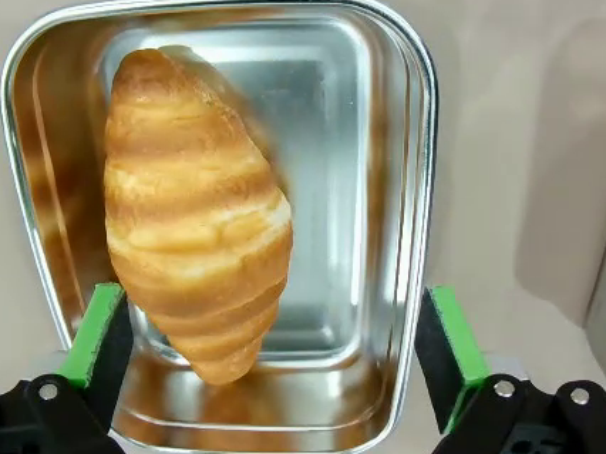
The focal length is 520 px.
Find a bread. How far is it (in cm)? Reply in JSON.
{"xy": [194, 212], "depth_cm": 16.7}
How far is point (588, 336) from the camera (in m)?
0.220
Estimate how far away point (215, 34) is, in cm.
18.4
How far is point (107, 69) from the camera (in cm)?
19.1
